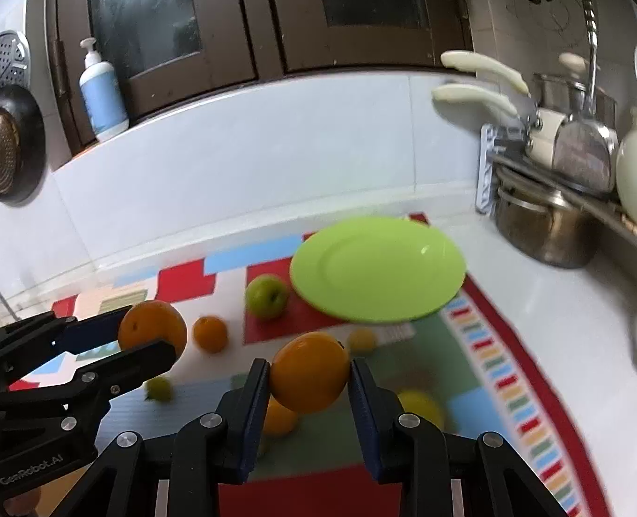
(1) More than 15 cm between the camera and the empty green plate at column 377, row 269?
1: Yes
2: No
Solution: 1
(2) How far back from the lens is the surface at column 333, row 220?
1: 75 cm
2: 45 cm
Solution: 2
(3) Answer this for the image: the surface at column 318, row 436 closer to the camera than the surface at column 462, row 98?
1: No
2: Yes
Solution: 2
(4) How much distance separates the camera from the surface at column 477, row 359?
1: 15 cm
2: 6 cm
3: 23 cm
4: 9 cm
Solution: 3
